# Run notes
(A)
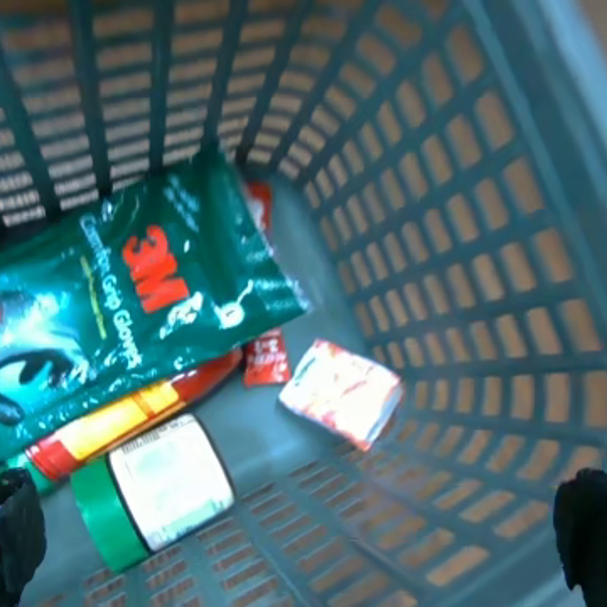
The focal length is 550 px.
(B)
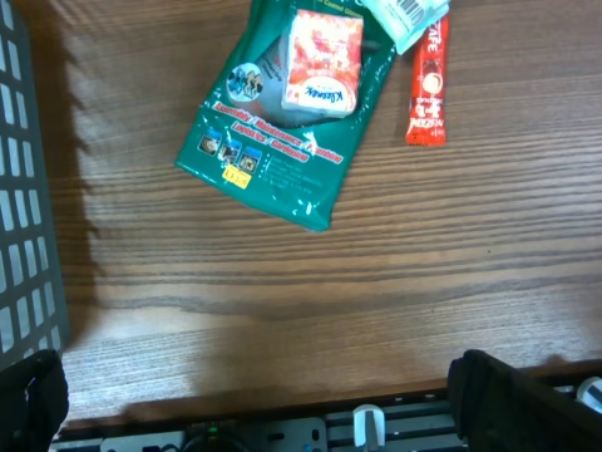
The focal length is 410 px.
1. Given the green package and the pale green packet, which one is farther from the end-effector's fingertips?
The pale green packet.
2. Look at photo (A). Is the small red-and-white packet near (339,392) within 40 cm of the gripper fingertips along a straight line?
Yes.
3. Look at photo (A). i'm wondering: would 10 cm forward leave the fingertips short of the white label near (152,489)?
Yes.
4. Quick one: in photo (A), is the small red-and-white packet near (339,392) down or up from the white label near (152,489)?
Up.
